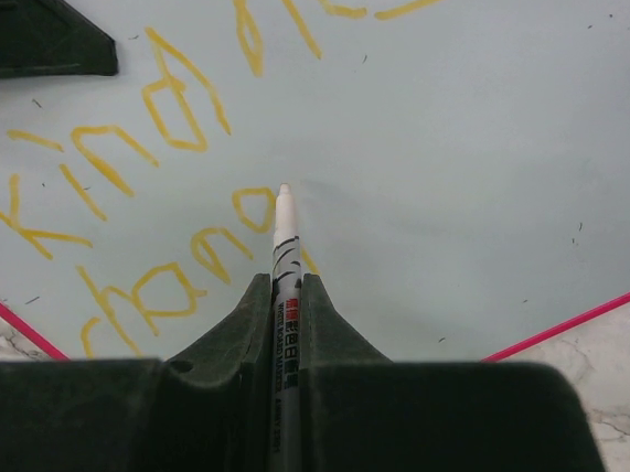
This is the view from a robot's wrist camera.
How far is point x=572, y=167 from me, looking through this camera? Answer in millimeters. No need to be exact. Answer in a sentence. The camera's distance to point x=572, y=167 comes out to 202 mm.
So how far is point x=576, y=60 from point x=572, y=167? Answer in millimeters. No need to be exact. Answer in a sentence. The distance from point x=576, y=60 to point x=572, y=167 is 49 mm.
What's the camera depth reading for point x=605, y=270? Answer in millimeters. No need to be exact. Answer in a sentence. In this image, the depth of point x=605, y=270 is roughly 233 mm.
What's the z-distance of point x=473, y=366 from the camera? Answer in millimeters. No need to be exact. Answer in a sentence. Point x=473, y=366 lies at roughly 36 mm from the camera.
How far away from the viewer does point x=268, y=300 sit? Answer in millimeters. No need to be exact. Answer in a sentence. From the viewpoint of this photo, point x=268, y=300 is 124 mm away.
